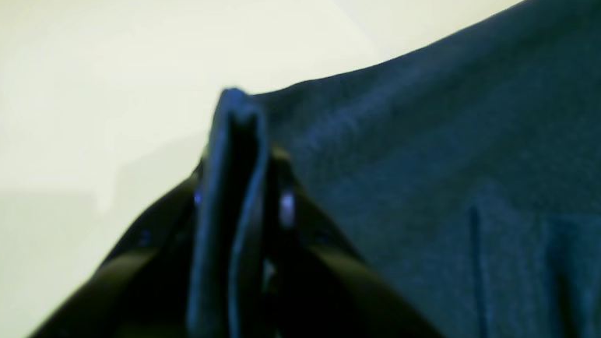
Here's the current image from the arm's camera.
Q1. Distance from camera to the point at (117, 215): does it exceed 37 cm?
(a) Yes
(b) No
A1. b

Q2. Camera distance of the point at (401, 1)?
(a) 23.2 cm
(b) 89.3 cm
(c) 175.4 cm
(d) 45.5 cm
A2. a

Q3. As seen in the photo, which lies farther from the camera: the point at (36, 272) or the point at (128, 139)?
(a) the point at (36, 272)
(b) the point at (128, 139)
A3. b

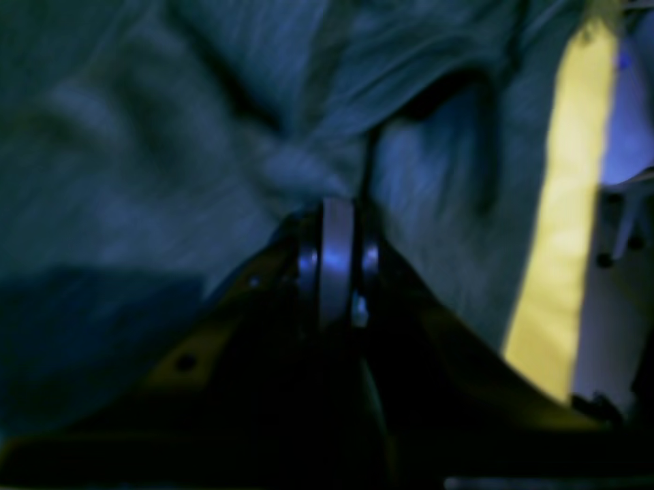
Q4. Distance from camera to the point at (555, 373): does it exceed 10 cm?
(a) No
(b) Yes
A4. b

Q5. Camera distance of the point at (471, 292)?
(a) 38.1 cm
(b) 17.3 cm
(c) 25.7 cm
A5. b

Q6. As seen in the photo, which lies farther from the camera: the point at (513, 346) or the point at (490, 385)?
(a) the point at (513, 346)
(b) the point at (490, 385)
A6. a

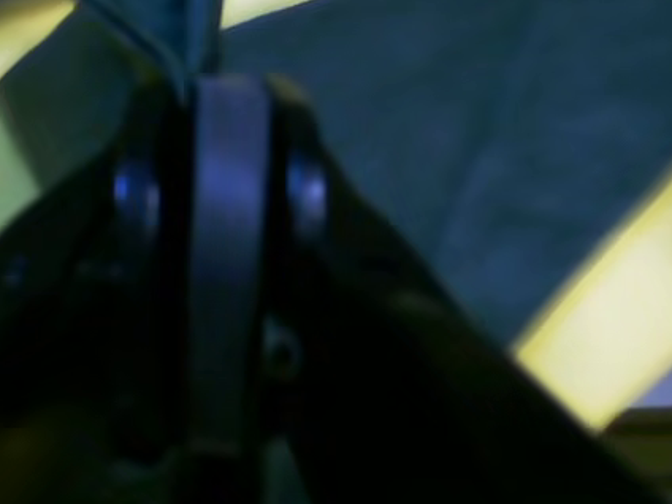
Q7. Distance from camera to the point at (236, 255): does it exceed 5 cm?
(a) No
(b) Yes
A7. b

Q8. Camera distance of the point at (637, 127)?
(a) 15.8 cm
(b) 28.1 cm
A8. b

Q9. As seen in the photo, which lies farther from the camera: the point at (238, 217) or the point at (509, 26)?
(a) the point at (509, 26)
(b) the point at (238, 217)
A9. a

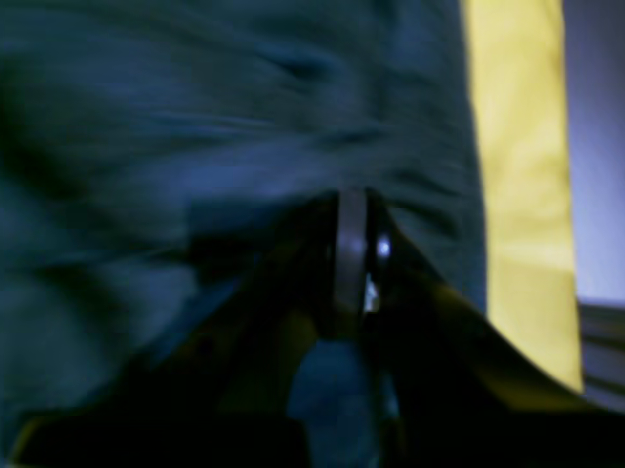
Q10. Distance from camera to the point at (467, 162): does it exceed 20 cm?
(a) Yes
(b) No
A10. b

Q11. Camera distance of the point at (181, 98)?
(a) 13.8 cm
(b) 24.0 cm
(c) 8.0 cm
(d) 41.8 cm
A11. a

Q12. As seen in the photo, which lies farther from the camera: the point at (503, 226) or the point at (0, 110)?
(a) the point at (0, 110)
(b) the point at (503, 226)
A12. b

